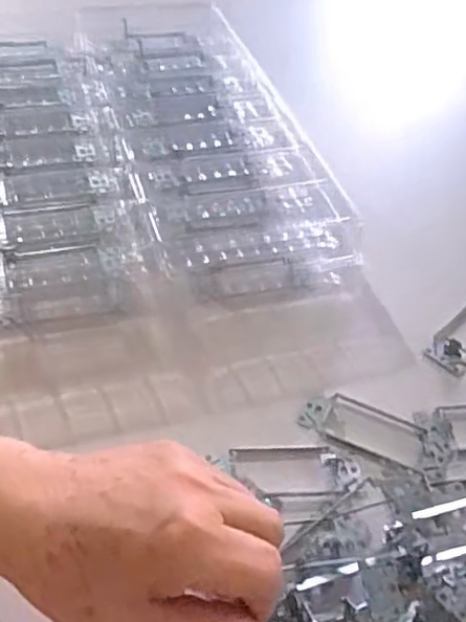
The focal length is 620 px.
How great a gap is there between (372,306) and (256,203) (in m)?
0.135

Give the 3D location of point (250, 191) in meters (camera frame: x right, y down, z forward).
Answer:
(0.016, -0.106, 0.555)

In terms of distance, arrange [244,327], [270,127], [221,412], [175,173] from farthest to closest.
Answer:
[270,127]
[175,173]
[244,327]
[221,412]

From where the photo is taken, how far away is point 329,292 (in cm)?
53.5

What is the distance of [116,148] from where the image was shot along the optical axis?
585 millimetres

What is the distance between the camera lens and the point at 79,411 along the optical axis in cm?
43.8

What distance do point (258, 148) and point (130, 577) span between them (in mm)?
453

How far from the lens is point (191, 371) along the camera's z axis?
18.57 inches

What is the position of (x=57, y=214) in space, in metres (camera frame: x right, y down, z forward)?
(-0.144, -0.079, 0.510)

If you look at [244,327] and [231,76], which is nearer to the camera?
[244,327]

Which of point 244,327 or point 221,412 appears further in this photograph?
point 244,327

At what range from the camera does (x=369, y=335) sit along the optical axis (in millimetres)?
514

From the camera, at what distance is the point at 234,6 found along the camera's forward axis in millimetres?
1104

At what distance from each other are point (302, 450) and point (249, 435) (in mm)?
38

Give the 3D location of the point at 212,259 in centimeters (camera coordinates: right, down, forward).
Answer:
(-1.7, -4.1, 50.1)

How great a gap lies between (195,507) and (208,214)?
0.322m

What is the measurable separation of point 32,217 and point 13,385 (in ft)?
0.469

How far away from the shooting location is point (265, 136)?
629 millimetres

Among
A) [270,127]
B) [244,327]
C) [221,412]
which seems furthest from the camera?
[270,127]

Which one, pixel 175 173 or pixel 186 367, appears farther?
pixel 175 173

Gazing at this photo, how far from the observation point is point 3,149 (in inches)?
21.93

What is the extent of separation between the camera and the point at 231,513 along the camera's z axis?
0.882 feet
